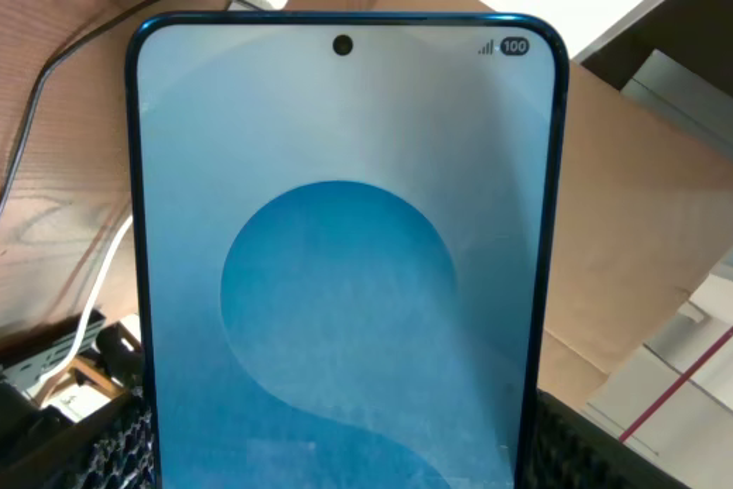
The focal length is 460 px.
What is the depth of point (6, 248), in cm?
42.1
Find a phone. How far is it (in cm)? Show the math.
Position in the image: (347, 134)
Endpoints: (137, 260), (549, 260)
Size in pixels = 549 - 137 = 412 px
Physical size ≈ 7.3 cm
Depth = focal length × physical size / size in pixels = 460 × 7.3 / 412 = 8.2 cm
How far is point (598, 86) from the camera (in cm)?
76.4
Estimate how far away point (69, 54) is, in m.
0.339
